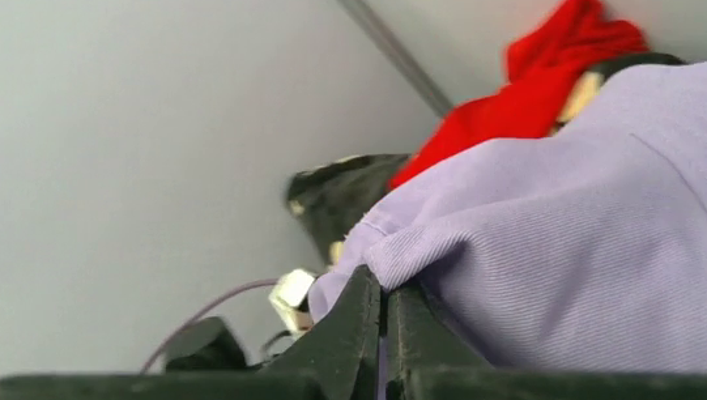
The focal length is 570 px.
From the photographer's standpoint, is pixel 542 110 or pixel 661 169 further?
pixel 542 110

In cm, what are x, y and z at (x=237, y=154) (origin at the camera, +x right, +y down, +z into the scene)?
(-17.6, -6.9, 88.8)

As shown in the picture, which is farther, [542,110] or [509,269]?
[542,110]

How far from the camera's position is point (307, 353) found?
87 mm

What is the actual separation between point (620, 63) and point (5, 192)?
0.767 meters

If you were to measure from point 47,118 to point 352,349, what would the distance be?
81.3cm

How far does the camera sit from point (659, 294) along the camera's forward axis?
0.117 m

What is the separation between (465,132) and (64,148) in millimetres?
539

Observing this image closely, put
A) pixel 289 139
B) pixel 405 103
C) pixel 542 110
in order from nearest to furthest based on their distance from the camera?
pixel 542 110
pixel 289 139
pixel 405 103

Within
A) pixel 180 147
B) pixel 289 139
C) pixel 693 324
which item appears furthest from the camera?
pixel 289 139

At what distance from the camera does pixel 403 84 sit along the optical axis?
984 millimetres

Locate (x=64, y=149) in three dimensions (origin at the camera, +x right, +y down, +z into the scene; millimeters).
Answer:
(-388, -68, 792)

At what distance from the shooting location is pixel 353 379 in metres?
0.074

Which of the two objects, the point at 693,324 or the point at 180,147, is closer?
the point at 693,324

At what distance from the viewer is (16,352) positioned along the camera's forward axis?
31.63 inches

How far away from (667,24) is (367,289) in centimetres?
55.8

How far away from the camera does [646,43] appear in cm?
57.8

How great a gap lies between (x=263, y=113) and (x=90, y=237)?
306 millimetres

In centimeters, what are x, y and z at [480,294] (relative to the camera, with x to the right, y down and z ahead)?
(2.7, 2.0, 11.7)

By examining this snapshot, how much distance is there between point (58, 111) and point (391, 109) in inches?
19.81

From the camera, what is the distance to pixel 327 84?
3.049 feet

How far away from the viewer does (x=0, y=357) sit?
79.8 cm

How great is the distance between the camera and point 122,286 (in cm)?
84.6
